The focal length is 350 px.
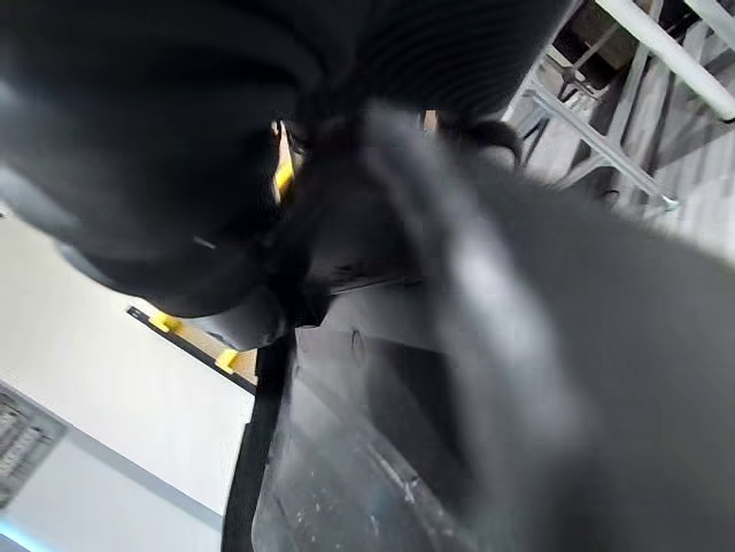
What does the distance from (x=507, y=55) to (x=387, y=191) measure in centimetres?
3.2

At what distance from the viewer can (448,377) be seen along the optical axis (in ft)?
0.232

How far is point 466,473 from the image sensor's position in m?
0.069

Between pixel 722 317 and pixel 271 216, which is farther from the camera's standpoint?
pixel 271 216

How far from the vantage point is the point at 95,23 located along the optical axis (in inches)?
1.47

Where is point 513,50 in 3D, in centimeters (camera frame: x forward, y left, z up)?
(6.0, -2.8, 4.3)

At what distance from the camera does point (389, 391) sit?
79 mm

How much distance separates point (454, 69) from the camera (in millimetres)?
61

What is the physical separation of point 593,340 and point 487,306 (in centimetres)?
1.8

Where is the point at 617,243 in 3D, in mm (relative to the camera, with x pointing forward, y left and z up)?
(60, -46, 9)

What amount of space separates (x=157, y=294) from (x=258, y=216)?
0.029m

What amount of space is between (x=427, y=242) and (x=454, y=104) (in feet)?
0.094

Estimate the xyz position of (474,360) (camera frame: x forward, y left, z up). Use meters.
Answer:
(0.066, -0.023, -0.013)

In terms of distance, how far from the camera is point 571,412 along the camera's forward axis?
0.179 feet

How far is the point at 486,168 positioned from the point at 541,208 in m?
0.013

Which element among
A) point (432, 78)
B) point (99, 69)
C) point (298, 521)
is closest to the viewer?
point (99, 69)

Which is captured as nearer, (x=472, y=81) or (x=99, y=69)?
(x=99, y=69)

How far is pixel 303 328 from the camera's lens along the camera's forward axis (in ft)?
0.319

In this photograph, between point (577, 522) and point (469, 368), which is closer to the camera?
point (577, 522)

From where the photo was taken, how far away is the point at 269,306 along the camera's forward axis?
88mm

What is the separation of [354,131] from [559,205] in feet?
0.132

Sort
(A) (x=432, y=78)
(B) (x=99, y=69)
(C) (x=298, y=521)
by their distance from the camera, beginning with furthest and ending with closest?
(C) (x=298, y=521), (A) (x=432, y=78), (B) (x=99, y=69)

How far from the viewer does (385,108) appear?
0.217ft
